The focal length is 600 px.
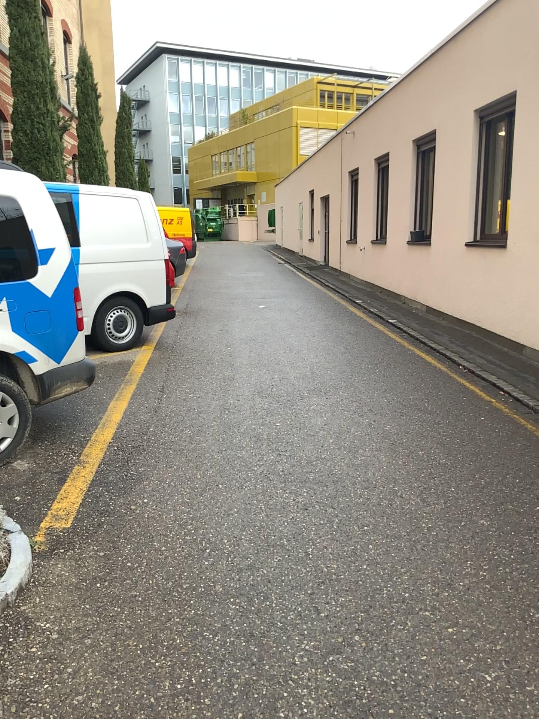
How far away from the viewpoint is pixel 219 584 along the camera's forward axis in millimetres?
2564

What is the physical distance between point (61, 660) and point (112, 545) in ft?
2.48

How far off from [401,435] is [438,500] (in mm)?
1053

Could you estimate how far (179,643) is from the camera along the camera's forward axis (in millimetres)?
2211

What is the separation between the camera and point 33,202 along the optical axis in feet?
12.5

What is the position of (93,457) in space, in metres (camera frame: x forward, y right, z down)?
(3.84, -1.13, 0.68)

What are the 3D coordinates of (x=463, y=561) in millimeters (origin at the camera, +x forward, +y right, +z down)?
(2766, 904, 974)

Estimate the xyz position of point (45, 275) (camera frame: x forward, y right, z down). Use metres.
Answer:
(3.89, -1.46, -0.50)

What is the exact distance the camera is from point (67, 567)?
2656mm

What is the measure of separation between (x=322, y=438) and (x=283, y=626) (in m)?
2.07

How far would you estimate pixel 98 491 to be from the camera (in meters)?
3.40

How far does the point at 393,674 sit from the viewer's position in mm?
2072

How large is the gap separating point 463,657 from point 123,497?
6.39 feet

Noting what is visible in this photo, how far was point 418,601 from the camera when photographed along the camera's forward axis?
246 cm

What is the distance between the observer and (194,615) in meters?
2.36

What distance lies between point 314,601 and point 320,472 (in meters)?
1.31

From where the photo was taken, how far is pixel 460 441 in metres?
4.34

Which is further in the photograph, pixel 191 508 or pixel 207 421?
pixel 207 421

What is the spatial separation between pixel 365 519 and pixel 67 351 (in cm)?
224
